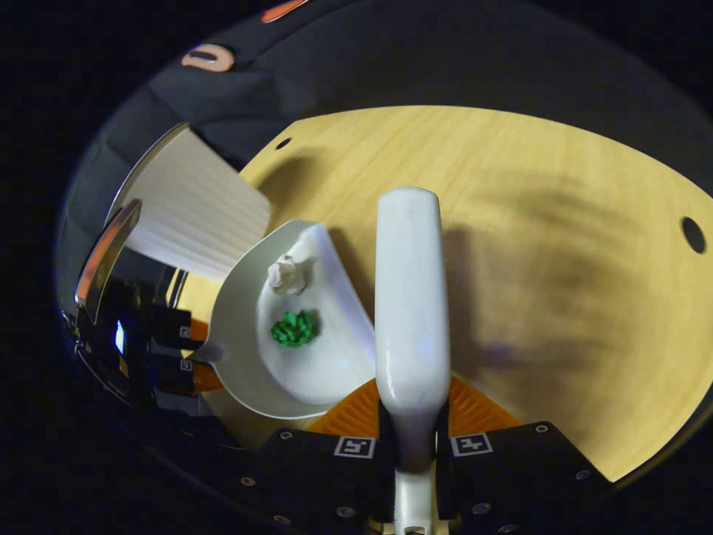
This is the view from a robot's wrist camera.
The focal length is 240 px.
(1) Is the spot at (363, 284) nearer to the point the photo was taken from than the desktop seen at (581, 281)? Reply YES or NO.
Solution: NO.
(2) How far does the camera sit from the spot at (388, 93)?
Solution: 333 mm.
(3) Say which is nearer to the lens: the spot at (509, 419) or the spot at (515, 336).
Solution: The spot at (509, 419).
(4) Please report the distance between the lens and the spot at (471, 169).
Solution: 242 mm.
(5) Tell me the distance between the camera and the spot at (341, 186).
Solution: 333 mm.
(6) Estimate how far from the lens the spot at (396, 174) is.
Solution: 292 mm.
